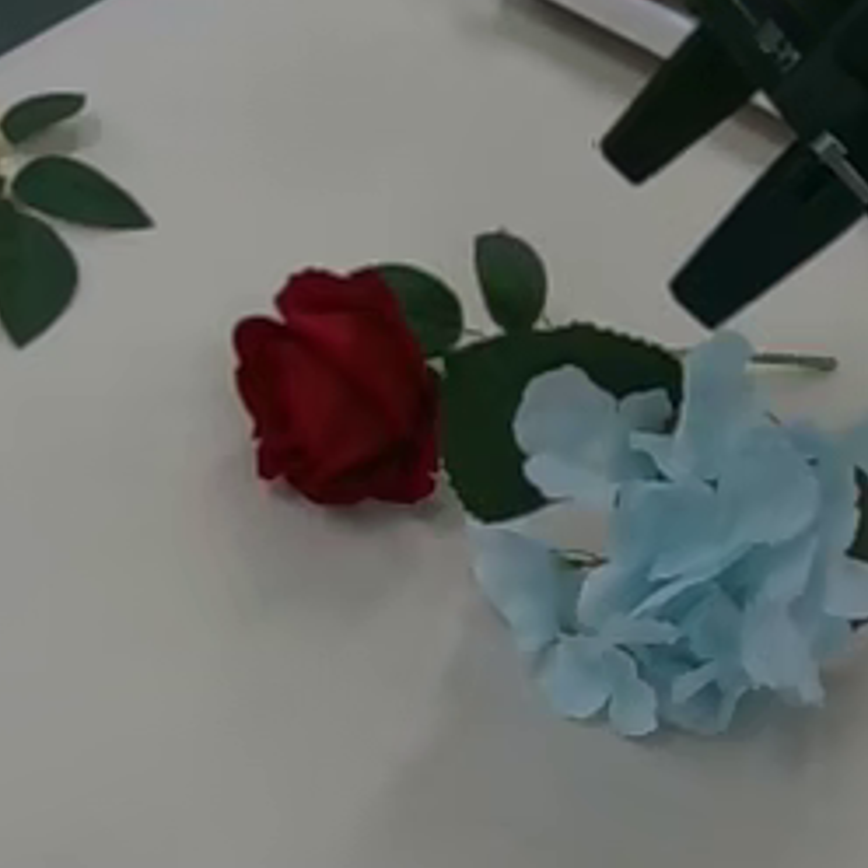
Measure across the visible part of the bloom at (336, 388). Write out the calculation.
Actual size ≈ 8.6 cm
Edges: (330, 273), (343, 504)
Size in pixels = √((343 - 330)² + (504 - 273)²) = 231 px
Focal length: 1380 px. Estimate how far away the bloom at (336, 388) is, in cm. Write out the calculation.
Distance = focal length · actual size / size in pixels = 1380 · 8.6 / 231 = 51.4 cm
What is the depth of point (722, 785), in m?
0.50
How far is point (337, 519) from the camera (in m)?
0.53
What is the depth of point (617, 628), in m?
0.46
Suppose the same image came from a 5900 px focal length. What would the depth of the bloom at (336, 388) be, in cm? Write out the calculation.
Distance = focal length · actual size / size in pixels = 5900 · 8.6 / 231 = 219.7 cm
